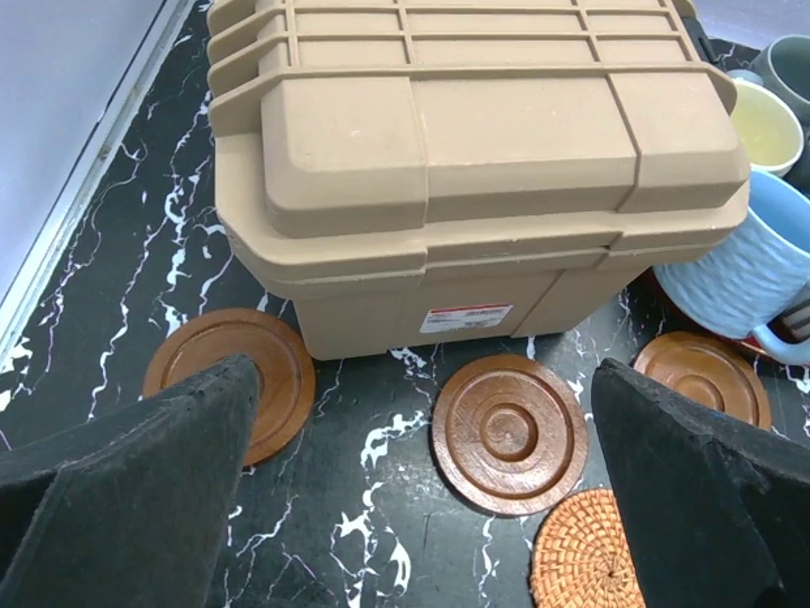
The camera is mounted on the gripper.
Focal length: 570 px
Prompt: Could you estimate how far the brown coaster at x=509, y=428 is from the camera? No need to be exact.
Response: 39 cm.

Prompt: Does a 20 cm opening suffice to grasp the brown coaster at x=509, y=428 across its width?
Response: Yep.

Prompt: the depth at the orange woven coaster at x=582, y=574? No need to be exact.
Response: 36 cm.

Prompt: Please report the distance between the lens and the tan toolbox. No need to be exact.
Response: 22 cm.

